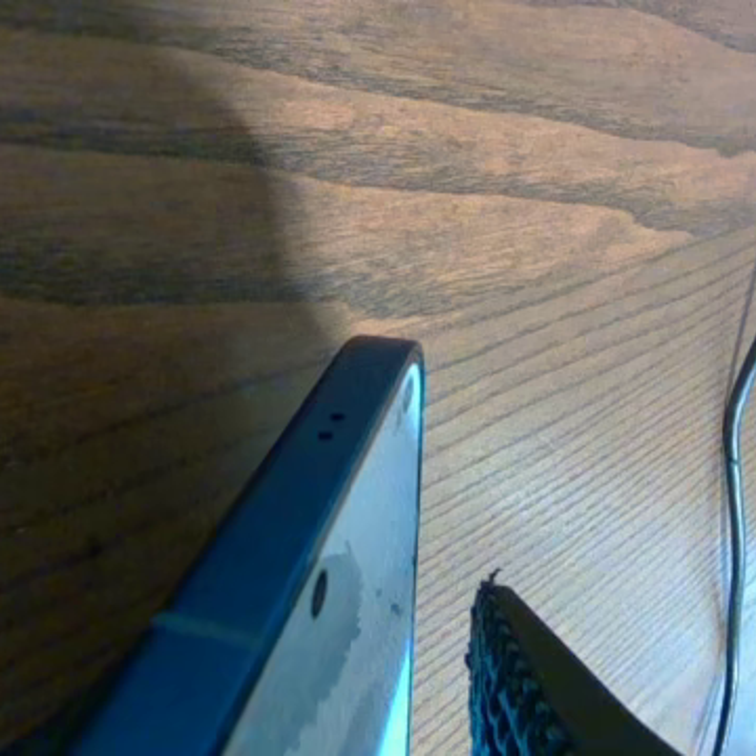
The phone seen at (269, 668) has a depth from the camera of 5.4 centimetres.
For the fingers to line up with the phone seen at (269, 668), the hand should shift 0.6 centimetres left.
